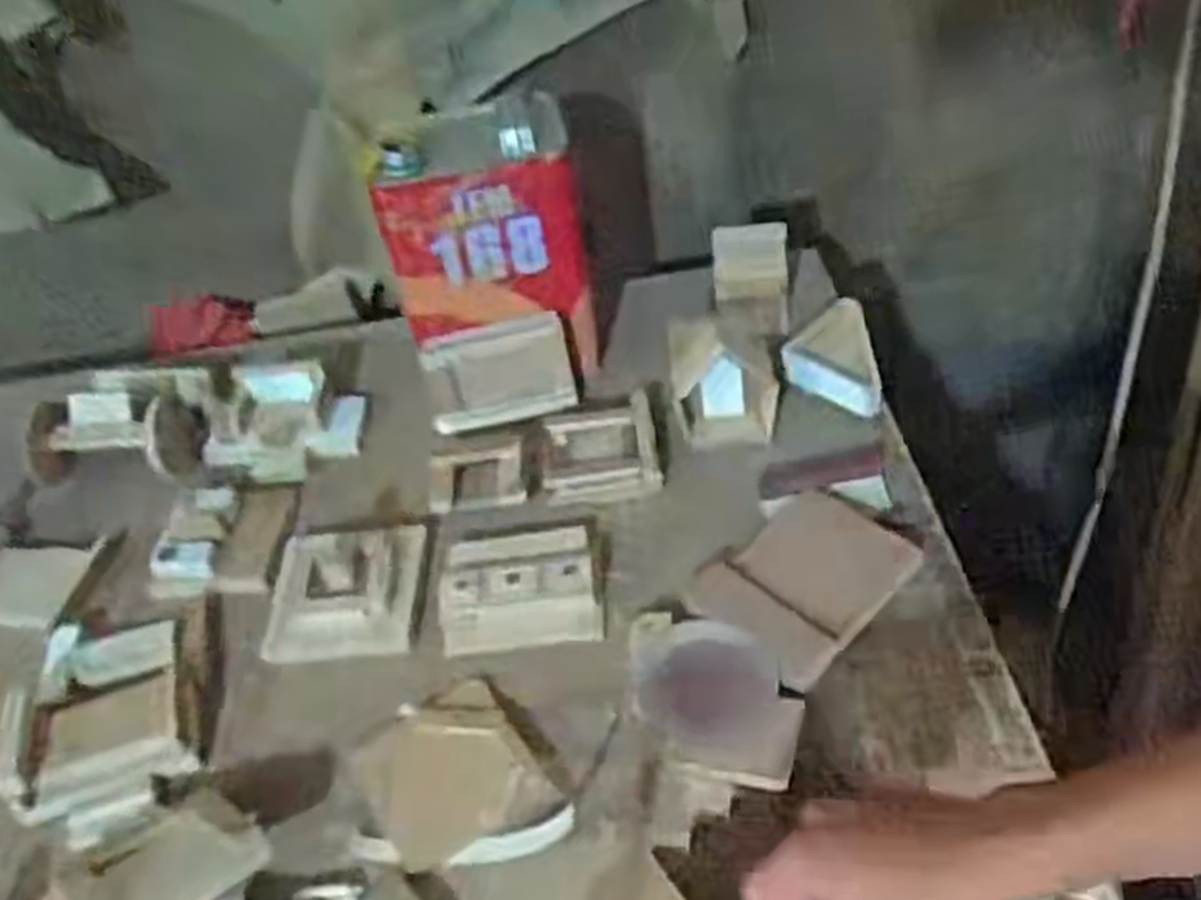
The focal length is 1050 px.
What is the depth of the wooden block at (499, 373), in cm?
93.9
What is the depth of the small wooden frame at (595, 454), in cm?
88.1
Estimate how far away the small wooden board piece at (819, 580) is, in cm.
76.4
